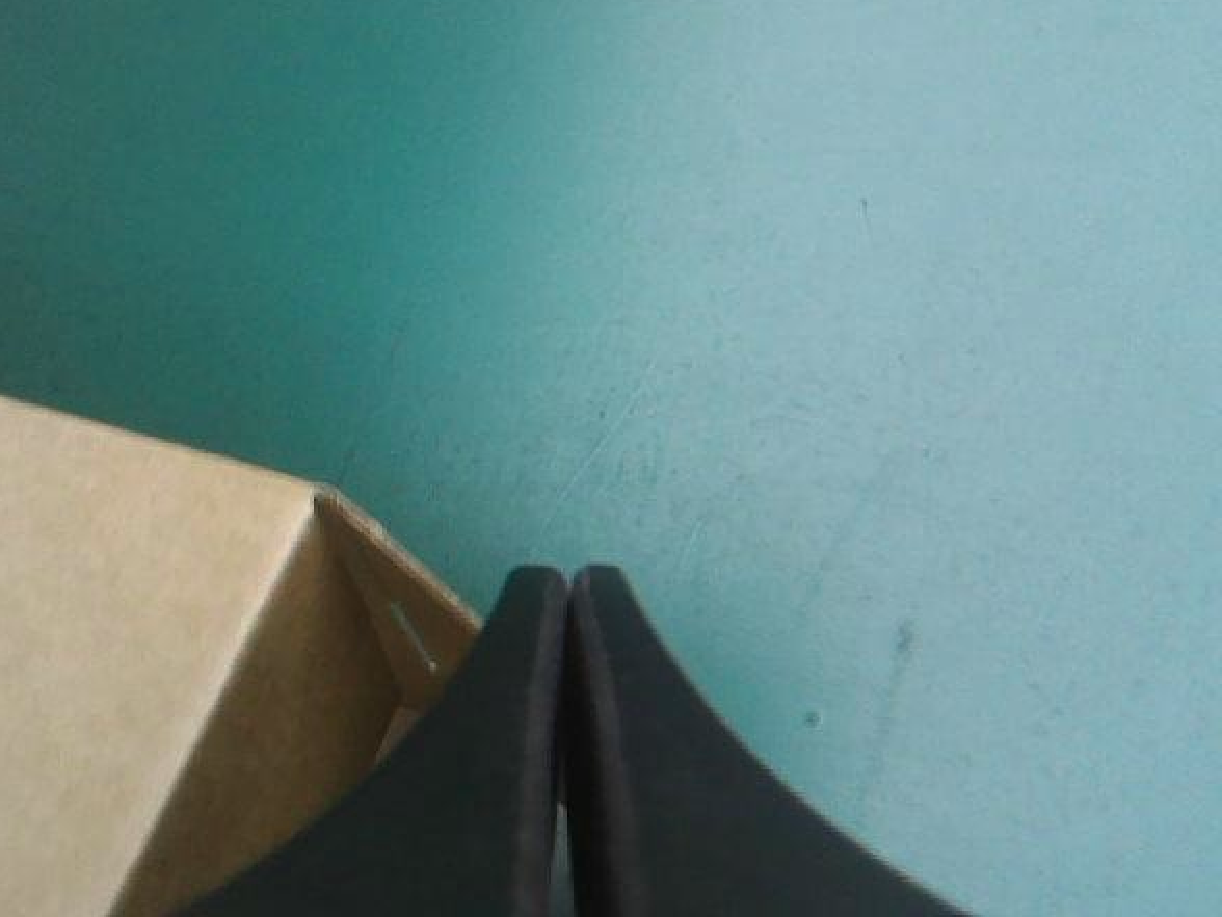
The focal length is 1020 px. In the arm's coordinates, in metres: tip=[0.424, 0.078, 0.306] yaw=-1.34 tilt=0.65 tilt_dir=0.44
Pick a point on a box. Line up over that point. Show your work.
Box: at (163, 645)
Spot straight below the gripper: (657, 648)
Gap right in the picture: about -0.080 m
Gap up in the picture: about -0.001 m
Picture right, in the arm's axes = (cos(yaw), sin(yaw)) = (cos(-1.34), sin(-1.34)) = (0.229, -0.973)
Picture up, in the arm's axes = (-sin(yaw), cos(yaw)) = (0.973, 0.229)
Move = gap right * picture right + gap up * picture up = -0.080 * (0.229, -0.973) + (-0.001) * (0.973, 0.229) = (-0.019, 0.078) m
Goal = tip + move = (0.424, 0.078) + (-0.019, 0.078) = (0.405, 0.156) m
Distance to move = sqrt((-0.019)^2 + 0.078^2) = 0.080 m
Already lined up (within 0.02 m)? 0.080 >= 0.02, so no
